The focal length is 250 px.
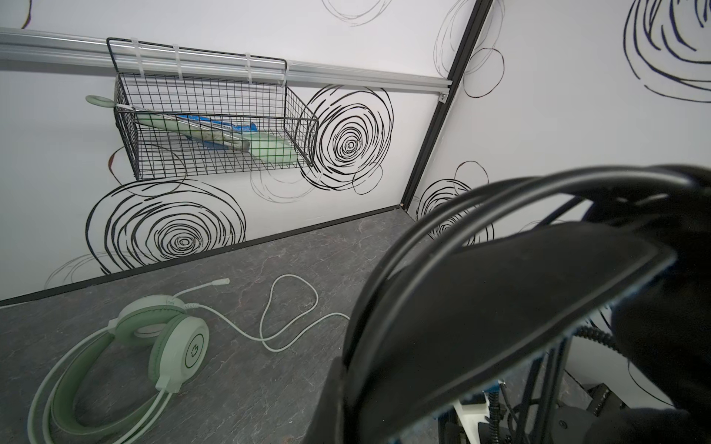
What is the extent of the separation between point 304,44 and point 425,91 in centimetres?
39.3

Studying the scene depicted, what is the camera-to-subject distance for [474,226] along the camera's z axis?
71 mm

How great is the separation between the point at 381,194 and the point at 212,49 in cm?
63.1

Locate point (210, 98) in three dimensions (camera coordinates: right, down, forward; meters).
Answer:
(-0.264, -0.220, 0.459)

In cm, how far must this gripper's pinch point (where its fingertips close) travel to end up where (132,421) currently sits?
46.9

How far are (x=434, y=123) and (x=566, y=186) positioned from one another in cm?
84.3

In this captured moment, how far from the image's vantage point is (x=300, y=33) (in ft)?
1.602

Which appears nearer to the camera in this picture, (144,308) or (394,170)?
(144,308)

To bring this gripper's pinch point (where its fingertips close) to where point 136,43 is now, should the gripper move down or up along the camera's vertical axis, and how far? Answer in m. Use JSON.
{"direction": "up", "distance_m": 0.299}

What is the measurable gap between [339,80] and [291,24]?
13.5cm

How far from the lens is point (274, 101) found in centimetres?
51.3

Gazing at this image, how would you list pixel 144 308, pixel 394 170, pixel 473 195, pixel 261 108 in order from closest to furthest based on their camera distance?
pixel 473 195, pixel 144 308, pixel 261 108, pixel 394 170

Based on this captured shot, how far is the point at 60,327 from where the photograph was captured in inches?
18.25

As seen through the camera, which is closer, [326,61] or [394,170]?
[326,61]

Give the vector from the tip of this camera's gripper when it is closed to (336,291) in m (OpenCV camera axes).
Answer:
(-0.042, 0.107, 0.546)

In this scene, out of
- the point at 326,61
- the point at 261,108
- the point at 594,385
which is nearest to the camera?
the point at 261,108

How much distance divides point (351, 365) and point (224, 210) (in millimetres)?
670

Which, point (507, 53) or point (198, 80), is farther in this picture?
point (507, 53)

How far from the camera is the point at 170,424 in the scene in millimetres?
397

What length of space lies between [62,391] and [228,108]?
19.55 inches

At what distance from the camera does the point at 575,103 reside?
543mm

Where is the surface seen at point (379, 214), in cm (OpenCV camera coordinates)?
(9.9, -4.0, 92.1)

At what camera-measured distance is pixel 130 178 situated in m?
0.501

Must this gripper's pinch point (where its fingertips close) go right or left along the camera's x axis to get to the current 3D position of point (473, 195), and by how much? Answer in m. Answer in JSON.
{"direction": "right", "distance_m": 0.045}

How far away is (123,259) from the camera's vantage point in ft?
1.890

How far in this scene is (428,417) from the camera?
0.054 meters

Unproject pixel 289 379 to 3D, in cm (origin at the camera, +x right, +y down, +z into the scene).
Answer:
(-12.1, 27.5, 47.6)
